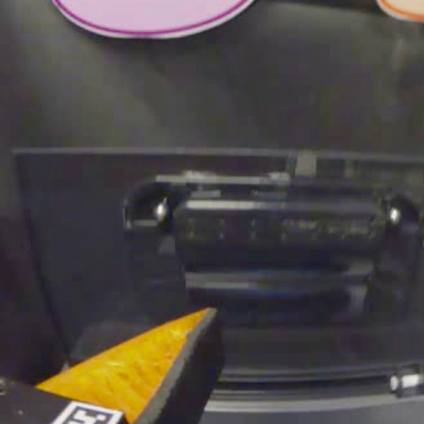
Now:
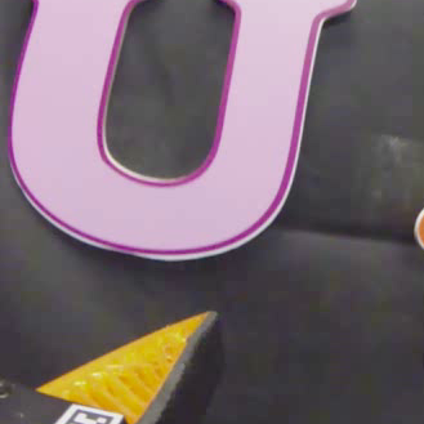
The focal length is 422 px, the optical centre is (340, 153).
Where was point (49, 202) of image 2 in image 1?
[81, 11]
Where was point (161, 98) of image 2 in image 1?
out of view
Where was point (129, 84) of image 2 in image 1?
out of view
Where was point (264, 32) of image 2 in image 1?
out of view
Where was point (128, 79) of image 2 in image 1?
out of view
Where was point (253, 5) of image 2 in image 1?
out of view
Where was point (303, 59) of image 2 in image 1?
out of view
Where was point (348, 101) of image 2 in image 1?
out of view
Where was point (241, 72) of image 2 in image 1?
out of view
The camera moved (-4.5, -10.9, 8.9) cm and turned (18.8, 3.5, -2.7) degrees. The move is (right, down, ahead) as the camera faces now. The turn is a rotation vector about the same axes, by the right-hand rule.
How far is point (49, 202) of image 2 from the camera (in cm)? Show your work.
Match in image 1: (81, 11)
Lens distortion: too large to triangulate
Estimated depth ≈ 27.9 cm
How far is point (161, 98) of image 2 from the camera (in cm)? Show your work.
Match in image 1: out of view, so can't triangulate
Estimated depth ≈ 32.8 cm
